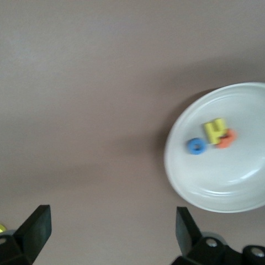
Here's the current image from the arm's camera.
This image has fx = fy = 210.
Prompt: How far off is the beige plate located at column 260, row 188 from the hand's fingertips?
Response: The gap is 27.6 centimetres.

